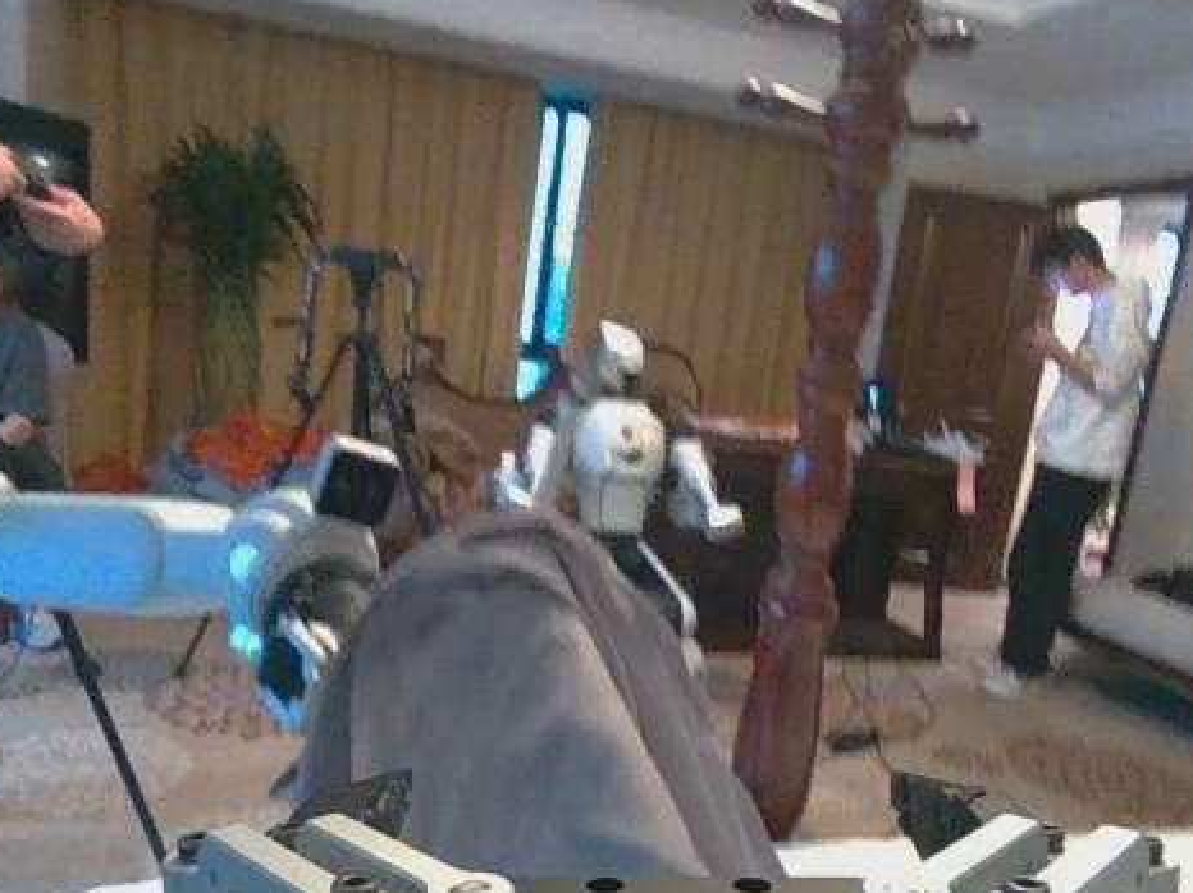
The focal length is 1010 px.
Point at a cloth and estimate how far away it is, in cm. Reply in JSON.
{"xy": [1063, 502], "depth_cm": 361.5}
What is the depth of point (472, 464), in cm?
416.2
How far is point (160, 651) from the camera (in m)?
3.014
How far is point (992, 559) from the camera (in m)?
5.333
